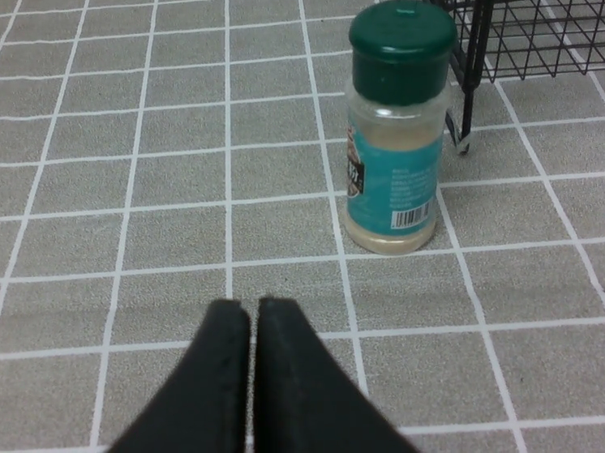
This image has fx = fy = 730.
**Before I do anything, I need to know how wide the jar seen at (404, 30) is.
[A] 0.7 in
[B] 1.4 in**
B

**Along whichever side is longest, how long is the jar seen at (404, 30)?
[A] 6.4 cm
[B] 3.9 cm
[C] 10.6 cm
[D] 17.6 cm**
C

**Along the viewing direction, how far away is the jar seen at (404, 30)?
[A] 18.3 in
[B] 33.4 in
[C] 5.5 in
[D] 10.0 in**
D

